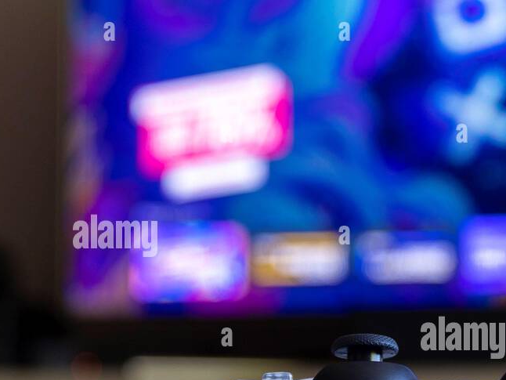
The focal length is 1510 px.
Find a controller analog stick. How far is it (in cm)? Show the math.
Position in the image: (364, 348)
Edge pixels: (333, 346), (398, 348)
Size in pixels = √((398 - 333)² + (348 - 346)²) = 65 px
Real size ≈ 1.8 cm
Distance from the camera = focal length · real size / size in pixels = 1510 · 1.8 / 65 = 41.8 cm
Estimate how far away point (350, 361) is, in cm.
40.4
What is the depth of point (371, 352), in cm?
40.5
